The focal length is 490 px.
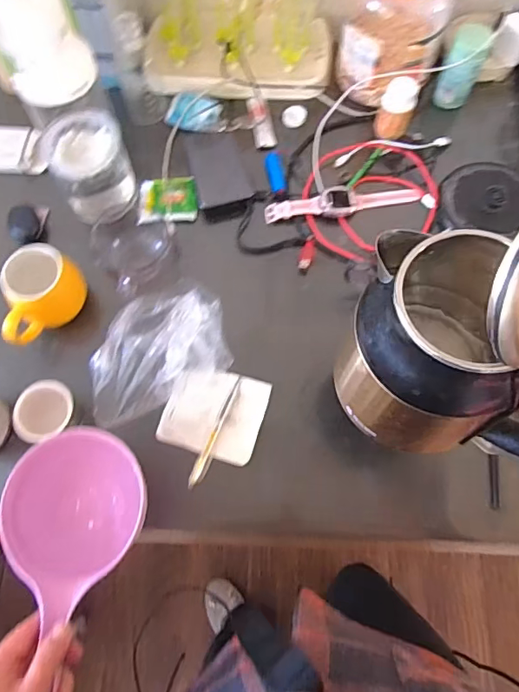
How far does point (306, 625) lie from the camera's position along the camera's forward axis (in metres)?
0.478

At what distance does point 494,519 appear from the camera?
0.600m

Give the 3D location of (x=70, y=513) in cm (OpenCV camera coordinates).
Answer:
(-19.9, 17.5, 51.3)

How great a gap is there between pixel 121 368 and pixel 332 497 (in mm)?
312

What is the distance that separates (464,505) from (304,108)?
623mm

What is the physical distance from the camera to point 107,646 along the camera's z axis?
1.221 meters

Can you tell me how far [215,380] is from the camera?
2.030 feet

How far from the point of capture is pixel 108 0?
68.3cm

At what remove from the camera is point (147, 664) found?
1129 millimetres

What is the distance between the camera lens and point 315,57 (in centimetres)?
79.4

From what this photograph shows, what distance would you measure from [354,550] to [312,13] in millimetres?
1142

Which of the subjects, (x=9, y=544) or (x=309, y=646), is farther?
(x=9, y=544)

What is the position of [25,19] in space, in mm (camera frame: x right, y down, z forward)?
(-283, -395, 565)

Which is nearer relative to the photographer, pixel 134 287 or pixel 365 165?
pixel 134 287

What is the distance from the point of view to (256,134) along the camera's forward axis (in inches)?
30.13

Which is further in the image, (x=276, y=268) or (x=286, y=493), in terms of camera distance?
(x=276, y=268)

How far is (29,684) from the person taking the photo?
0.390 meters

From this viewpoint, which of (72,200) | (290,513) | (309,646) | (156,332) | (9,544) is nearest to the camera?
(309,646)

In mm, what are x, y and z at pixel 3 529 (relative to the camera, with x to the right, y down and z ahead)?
(-255, 181, 484)

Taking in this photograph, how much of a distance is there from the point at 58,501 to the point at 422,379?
386 millimetres

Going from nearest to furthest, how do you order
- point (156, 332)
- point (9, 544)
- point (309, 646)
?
point (309, 646) → point (9, 544) → point (156, 332)

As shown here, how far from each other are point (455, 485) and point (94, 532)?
1.390 feet

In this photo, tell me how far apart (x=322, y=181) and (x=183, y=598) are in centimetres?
102.8
